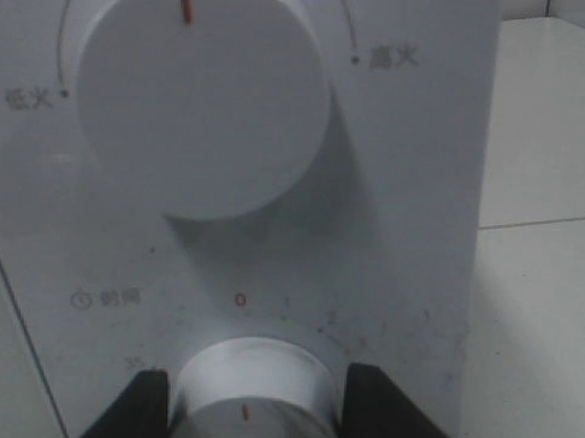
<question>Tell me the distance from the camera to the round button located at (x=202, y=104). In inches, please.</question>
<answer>3 inches</answer>
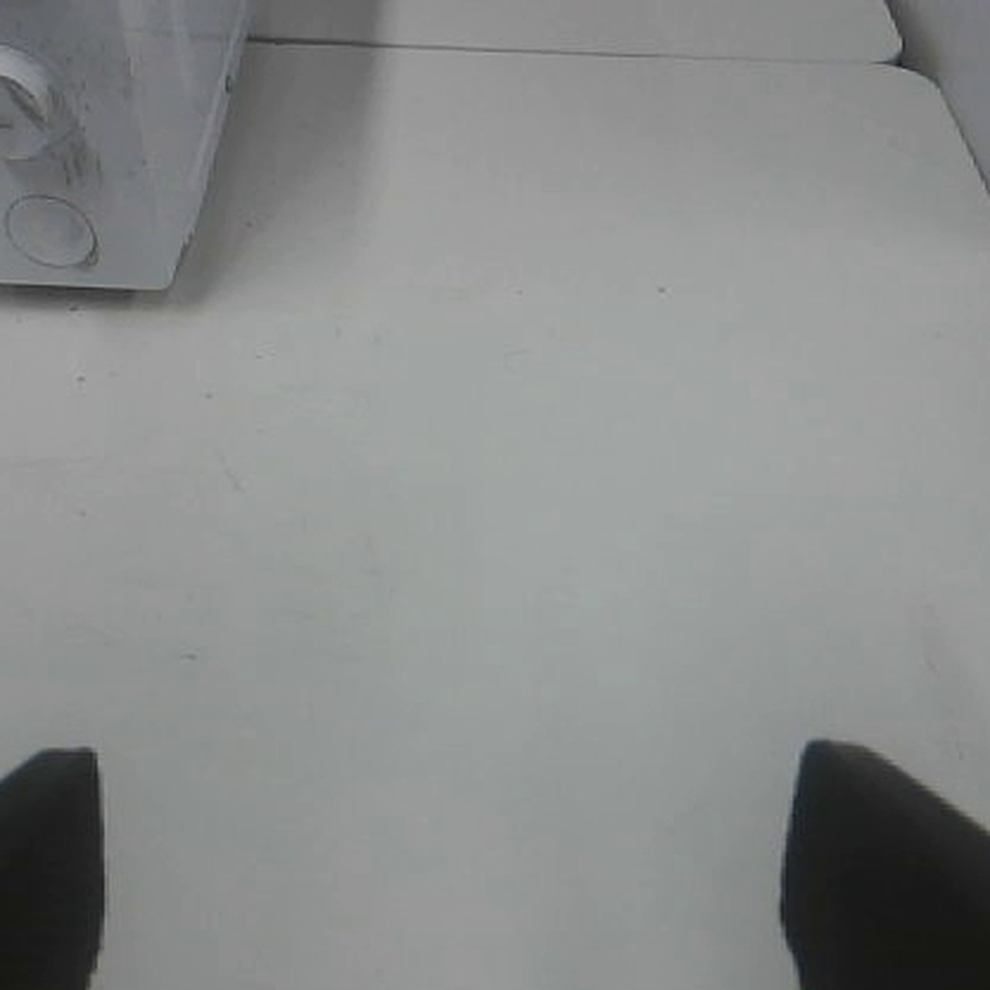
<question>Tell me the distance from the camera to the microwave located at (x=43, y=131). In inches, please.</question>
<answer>17 inches</answer>
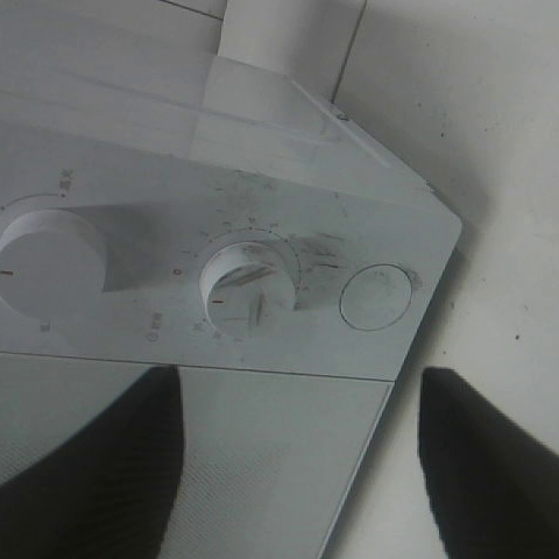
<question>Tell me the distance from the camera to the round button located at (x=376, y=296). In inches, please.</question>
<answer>10 inches</answer>
